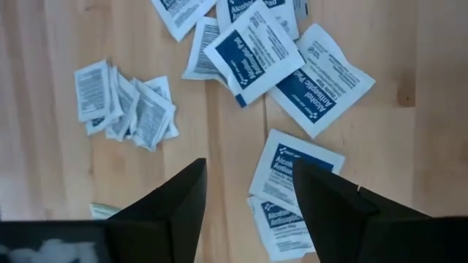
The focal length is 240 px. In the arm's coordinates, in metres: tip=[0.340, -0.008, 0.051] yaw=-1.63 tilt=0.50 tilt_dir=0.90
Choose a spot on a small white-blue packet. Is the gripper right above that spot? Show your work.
Small white-blue packet: pixel (287, 149)
Spot straight below the gripper: (282, 152)
Offset right in the picture ≈ 0.003 m
Offset up in the picture ≈ 0.002 m
Picture right, in the arm's axes = (cos(yaw), sin(yaw)) = (cos(-1.63), sin(-1.63)) = (-0.059, -0.998)
Picture up, in the arm's axes = (-sin(yaw), cos(yaw)) = (0.998, -0.059)
Move = offset right · picture right + offset up · picture up = 0.003 · (-0.059, -0.998) + 0.002 · (0.998, -0.059) = (0.002, -0.003) m
Target = tip + move = (0.340, -0.008) + (0.002, -0.003) = (0.342, -0.011) m
Length of the move = √(0.002² + (-0.003)²) = 0.004 m
Lined up (within 0.02 m)? 0.004 < 0.02, so yes
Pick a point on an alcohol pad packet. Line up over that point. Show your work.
Alcohol pad packet: pixel (325, 86)
Spot straight below the gripper: (282, 152)
Offset right in the picture ≈ 0.027 m
Offset up in the picture ≈ 0.043 m
Picture right, in the arm's axes = (cos(yaw), sin(yaw)) = (cos(-1.63), sin(-1.63)) = (-0.059, -0.998)
Picture up, in the arm's axes = (-sin(yaw), cos(yaw)) = (0.998, -0.059)
Move = offset right · picture right + offset up · picture up = 0.027 · (-0.059, -0.998) + 0.043 · (0.998, -0.059) = (0.041, -0.029) m
Target = tip + move = (0.340, -0.008) + (0.041, -0.029) = (0.381, -0.037) m
Length of the move = √(0.041² + (-0.029)²) = 0.050 m
Already lined up (within 0.02 m)? 0.050 ≥ 0.02, so no
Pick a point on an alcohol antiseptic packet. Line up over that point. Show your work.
Alcohol antiseptic packet: pixel (281, 227)
Spot straight below the gripper: (282, 152)
Offset right in the picture ≈ 0.000 m
Offset up in the picture ≈ -0.054 m
Picture right, in the arm's axes = (cos(yaw), sin(yaw)) = (cos(-1.63), sin(-1.63)) = (-0.059, -0.998)
Picture up, in the arm's axes = (-sin(yaw), cos(yaw)) = (0.998, -0.059)
Move = offset right · picture right + offset up · picture up = 0.000 · (-0.059, -0.998) + (-0.054) · (0.998, -0.059) = (-0.054, 0.003) m
Target = tip + move = (0.340, -0.008) + (-0.054, 0.003) = (0.286, -0.005) m
Length of the move = √((-0.054)² + 0.003²) = 0.054 m
Already lined up (within 0.02 m)? 0.054 ≥ 0.02, so no
